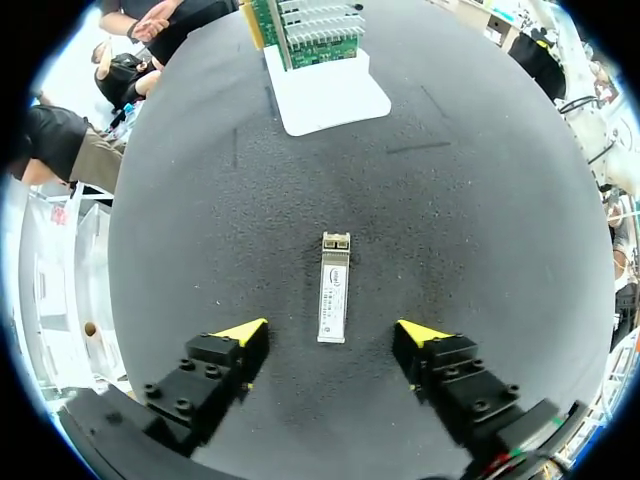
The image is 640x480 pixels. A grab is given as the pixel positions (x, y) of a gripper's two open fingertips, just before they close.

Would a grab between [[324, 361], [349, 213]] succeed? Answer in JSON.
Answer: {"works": true}

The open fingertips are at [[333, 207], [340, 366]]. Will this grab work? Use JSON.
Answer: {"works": true}

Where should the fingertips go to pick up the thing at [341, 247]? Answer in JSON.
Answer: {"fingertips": [[300, 286], [367, 289]]}

